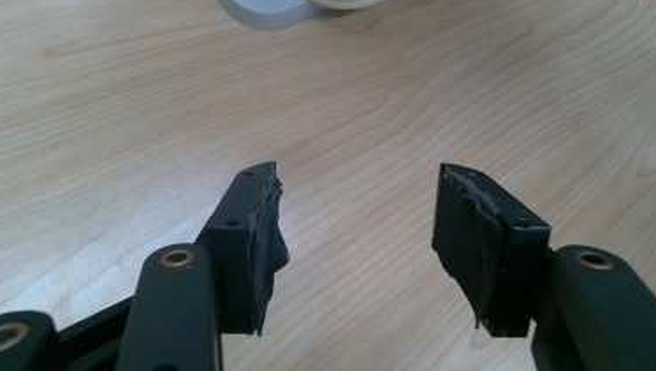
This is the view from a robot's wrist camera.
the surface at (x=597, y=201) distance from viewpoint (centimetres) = 24.4
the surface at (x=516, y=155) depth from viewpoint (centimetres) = 23.8
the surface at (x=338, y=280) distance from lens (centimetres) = 17.5
